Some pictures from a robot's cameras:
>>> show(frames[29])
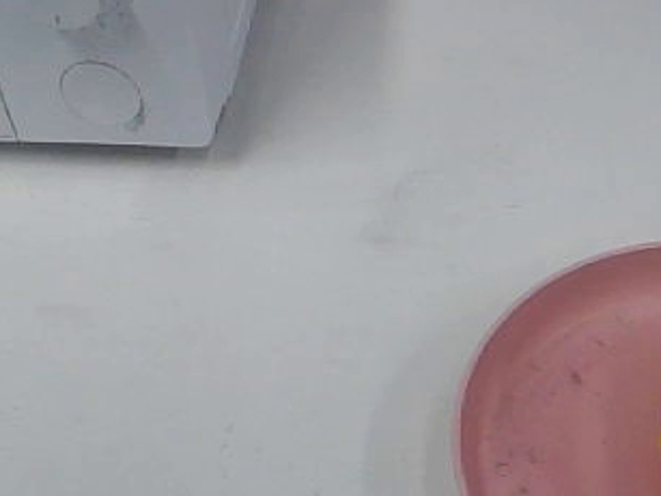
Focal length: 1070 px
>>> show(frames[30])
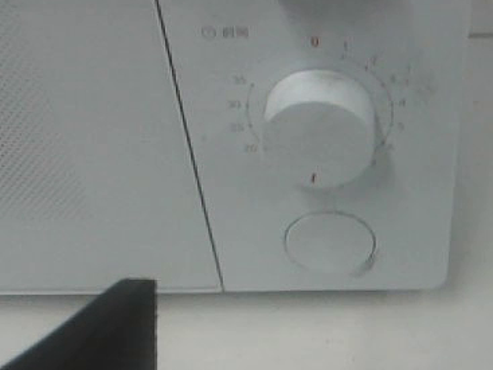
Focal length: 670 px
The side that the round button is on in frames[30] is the right.
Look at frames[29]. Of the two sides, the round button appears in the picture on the left.
